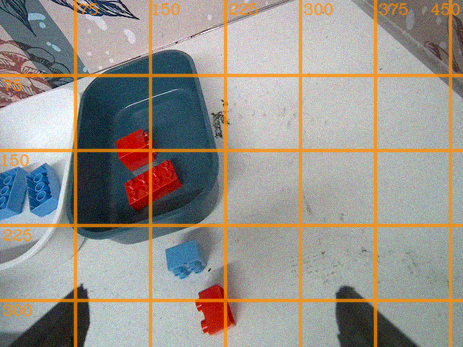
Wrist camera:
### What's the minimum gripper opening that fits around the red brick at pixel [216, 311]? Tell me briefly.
Maybe 23 mm.

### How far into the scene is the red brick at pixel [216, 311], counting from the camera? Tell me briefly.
Estimated at 208 mm.

